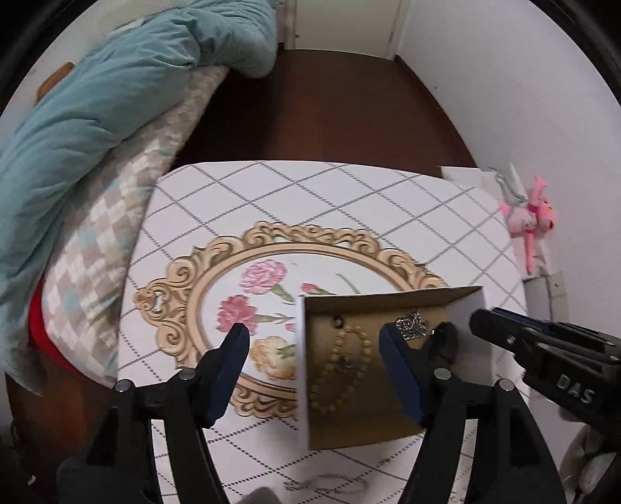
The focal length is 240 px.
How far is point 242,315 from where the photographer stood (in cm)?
23.3

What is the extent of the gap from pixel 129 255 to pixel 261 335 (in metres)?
0.22

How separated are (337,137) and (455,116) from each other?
712 mm

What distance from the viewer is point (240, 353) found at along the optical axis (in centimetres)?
10.1

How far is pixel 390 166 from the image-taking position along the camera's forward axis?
90.2 cm

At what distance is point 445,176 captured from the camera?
66.2 centimetres

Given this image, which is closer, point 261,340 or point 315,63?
point 261,340

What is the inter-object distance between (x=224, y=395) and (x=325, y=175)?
0.28 meters

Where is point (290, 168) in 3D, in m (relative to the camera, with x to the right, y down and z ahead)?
(-0.029, -0.129, 0.301)

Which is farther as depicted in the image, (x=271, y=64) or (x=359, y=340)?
(x=271, y=64)

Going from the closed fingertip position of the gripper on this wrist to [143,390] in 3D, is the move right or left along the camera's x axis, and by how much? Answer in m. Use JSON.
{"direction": "left", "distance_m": 0.063}

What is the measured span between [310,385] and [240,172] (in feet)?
0.90

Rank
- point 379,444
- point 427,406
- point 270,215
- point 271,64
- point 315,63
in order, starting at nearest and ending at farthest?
point 427,406
point 379,444
point 270,215
point 271,64
point 315,63

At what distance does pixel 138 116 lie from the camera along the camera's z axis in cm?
25.4

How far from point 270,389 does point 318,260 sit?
144 mm

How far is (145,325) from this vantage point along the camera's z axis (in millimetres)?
217

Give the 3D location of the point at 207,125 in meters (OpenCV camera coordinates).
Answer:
(-0.506, -0.672, 0.927)

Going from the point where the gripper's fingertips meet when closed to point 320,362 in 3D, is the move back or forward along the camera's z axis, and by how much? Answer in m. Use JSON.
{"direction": "forward", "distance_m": 0.088}

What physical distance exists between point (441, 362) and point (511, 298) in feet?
0.66

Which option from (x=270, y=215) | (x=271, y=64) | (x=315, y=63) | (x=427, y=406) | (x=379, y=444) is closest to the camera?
(x=427, y=406)

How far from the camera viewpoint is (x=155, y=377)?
198mm

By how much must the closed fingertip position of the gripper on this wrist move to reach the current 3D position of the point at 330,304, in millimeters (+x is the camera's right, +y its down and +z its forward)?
(16, 0, 69)

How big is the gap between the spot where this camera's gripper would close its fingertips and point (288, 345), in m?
0.11

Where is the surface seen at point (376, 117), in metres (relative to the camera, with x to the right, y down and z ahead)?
(0.326, -0.750, 1.023)

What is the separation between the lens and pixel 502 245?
289 mm

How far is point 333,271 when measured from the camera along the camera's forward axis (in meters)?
0.26

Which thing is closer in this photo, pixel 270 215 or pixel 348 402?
pixel 348 402
